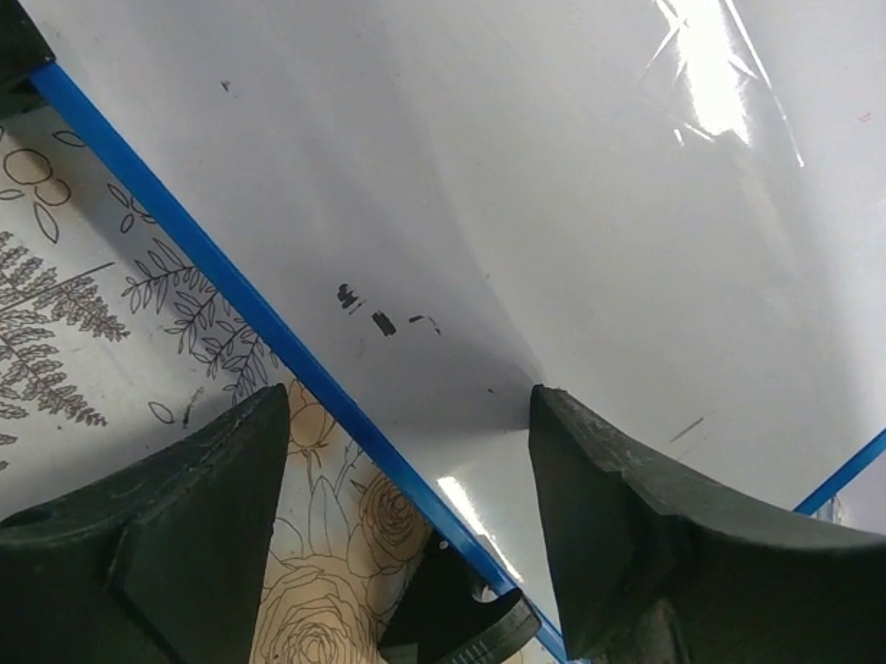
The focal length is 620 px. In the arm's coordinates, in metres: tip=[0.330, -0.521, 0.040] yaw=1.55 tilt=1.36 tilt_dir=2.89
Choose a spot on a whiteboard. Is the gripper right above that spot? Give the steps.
Whiteboard: at (667, 175)
Where the gripper would land: (409, 402)
Error right in the image ~ 0.029 m
Error up in the image ~ 0.052 m
Image right, in the arm's axes = (cos(yaw), sin(yaw)) = (cos(1.55), sin(1.55)) = (0.021, 1.000)
Image up, in the arm's axes = (-sin(yaw), cos(yaw)) = (-1.000, 0.021)
Move = error right * image right + error up * image up = 0.029 * (0.021, 1.000) + 0.052 * (-1.000, 0.021) = (-0.051, 0.030) m
New position = tip + move = (0.330, -0.521) + (-0.051, 0.030) = (0.279, -0.491) m
Distance to move = sqrt((-0.051)**2 + 0.030**2) = 0.059 m
Lined up (within 0.02 m)? 0.059 >= 0.02, so no
